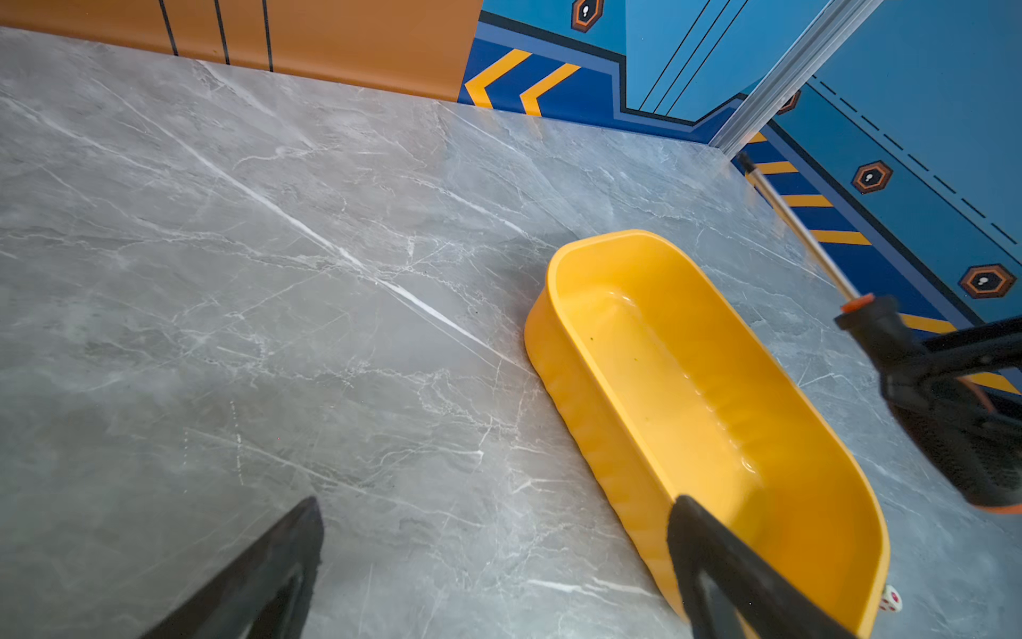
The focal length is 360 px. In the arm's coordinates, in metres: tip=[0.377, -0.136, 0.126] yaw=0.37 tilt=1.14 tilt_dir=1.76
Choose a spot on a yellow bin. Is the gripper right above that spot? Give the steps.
Yellow bin: at (686, 416)
Spot straight below the gripper: (417, 560)
Gap right in the image: about 0.210 m
Gap up in the image: about 0.097 m
Image right, in the arm's axes = (cos(yaw), sin(yaw)) = (cos(0.37), sin(0.37)) = (0.932, 0.362)
Image up, in the arm's axes = (-sin(yaw), cos(yaw)) = (-0.362, 0.932)
Move = gap right * image right + gap up * image up = 0.210 * (0.932, 0.362) + 0.097 * (-0.362, 0.932) = (0.161, 0.166) m
New position = tip + move = (0.377, -0.136) + (0.161, 0.166) = (0.538, 0.030) m
Distance to move = sqrt(0.161^2 + 0.166^2) = 0.231 m
Lined up (within 0.02 m)? 0.231 >= 0.02, so no
